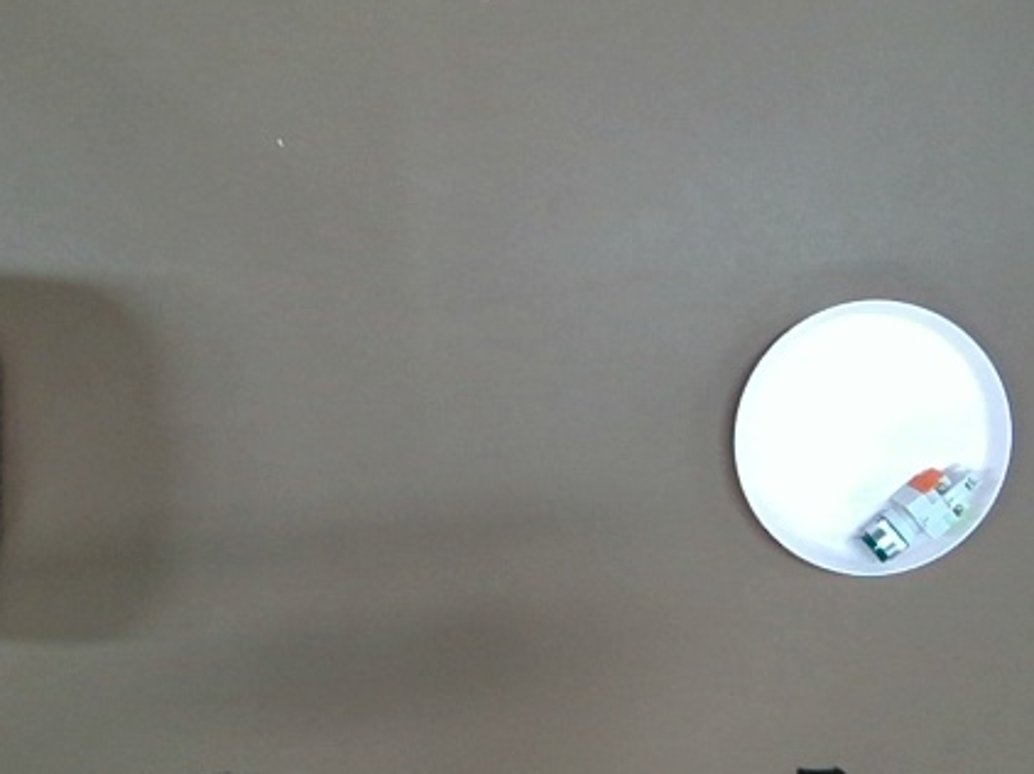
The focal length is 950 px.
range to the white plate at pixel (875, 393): 64.2 cm
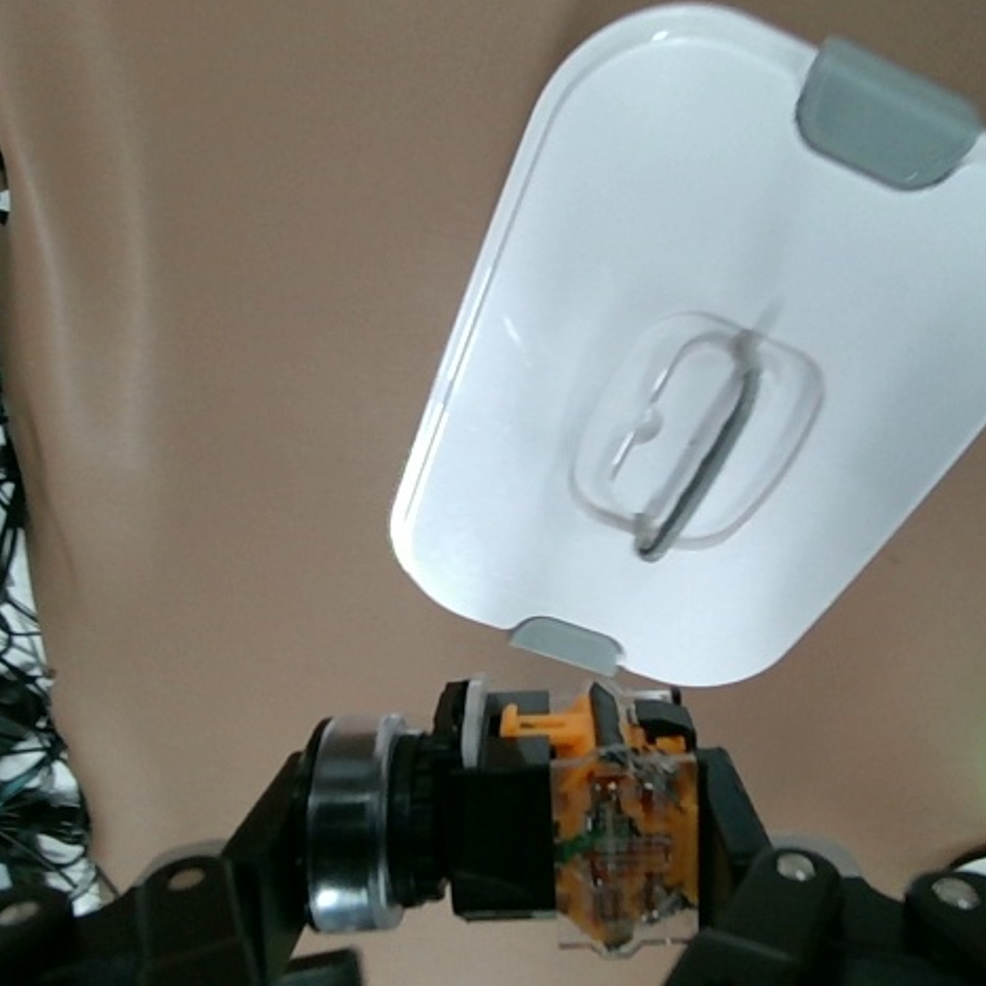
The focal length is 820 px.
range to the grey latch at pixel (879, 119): 29.1 cm
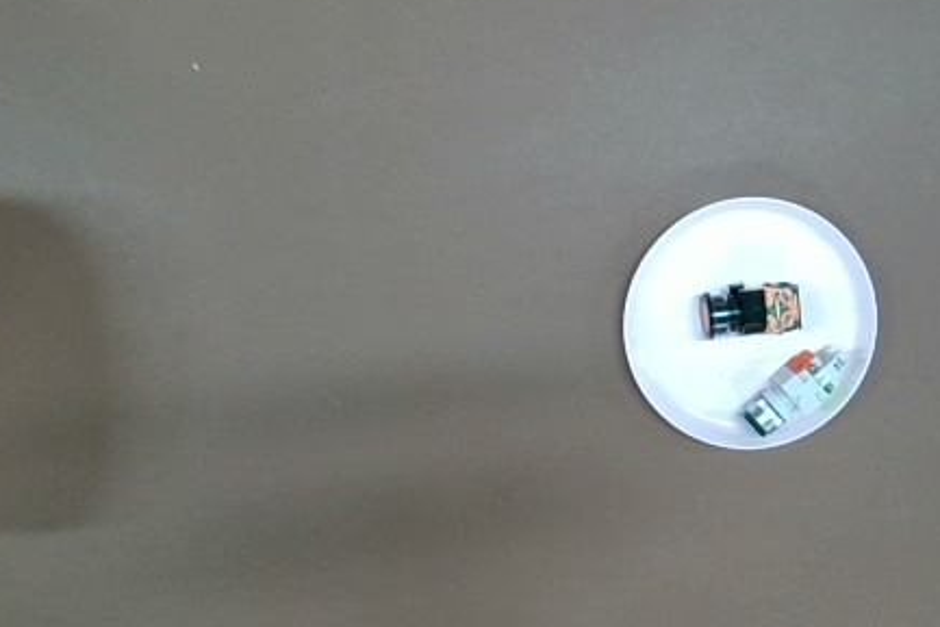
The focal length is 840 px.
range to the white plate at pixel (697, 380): 63.1 cm
